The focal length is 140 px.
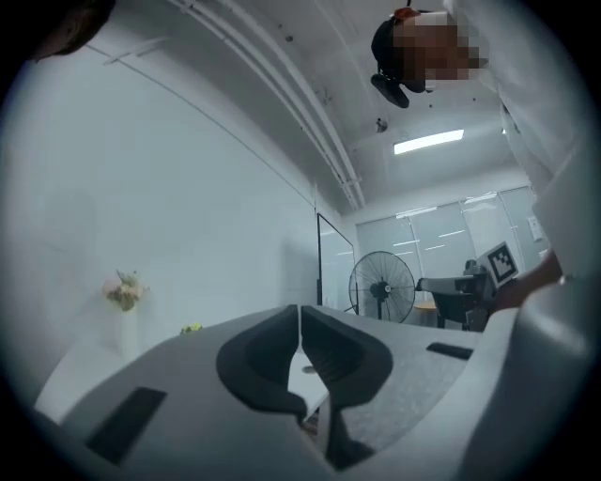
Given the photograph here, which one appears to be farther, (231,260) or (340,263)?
(340,263)

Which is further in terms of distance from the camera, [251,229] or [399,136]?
[399,136]

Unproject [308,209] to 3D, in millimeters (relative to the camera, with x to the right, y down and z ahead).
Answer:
(105, -382, 1844)

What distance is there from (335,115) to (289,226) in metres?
2.384

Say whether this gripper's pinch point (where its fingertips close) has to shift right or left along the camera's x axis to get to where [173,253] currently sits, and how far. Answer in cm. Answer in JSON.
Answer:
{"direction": "left", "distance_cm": 61.3}

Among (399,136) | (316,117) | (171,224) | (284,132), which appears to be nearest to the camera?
(171,224)

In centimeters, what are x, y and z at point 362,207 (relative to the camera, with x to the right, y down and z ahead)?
(146.4, -74.0, 310.5)

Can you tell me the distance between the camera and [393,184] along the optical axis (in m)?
2.816

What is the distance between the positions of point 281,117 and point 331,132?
897 millimetres

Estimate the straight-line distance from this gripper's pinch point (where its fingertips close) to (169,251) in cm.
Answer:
74.6

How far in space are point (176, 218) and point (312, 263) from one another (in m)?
1.376

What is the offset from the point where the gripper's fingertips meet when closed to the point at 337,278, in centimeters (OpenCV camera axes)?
(37.0, 35.6, 127.0)

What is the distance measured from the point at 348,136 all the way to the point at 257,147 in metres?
2.249

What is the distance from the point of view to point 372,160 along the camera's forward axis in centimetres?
276.9

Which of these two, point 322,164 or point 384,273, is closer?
point 384,273

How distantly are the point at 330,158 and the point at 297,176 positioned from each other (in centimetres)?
58.5

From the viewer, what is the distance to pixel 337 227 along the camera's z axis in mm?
2849

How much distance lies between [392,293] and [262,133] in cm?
223.3

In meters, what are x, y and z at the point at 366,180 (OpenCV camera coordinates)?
(1.684, -1.474, 3.247)

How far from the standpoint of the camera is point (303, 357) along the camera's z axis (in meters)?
0.552

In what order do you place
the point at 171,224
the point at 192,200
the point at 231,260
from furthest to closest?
the point at 231,260, the point at 192,200, the point at 171,224

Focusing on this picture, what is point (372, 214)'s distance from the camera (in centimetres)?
295.8

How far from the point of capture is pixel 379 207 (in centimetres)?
290.2

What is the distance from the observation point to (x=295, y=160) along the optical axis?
1822 mm

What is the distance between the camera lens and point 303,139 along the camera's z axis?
7.339ft

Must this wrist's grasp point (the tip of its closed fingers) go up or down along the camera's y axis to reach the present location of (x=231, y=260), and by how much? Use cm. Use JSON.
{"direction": "down", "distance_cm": 8.2}

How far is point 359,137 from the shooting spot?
2360 millimetres
